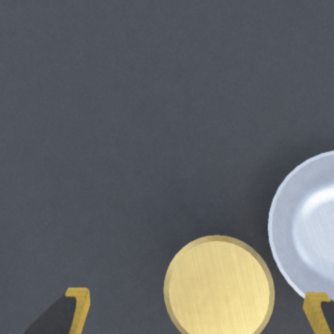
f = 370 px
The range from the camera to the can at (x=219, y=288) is 24.6cm.
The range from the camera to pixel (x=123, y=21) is 41.4cm.
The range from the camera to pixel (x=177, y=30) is 40.5cm.
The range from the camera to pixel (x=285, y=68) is 38.3cm.
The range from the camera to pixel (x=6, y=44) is 42.5cm.
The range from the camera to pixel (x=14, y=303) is 36.9cm.
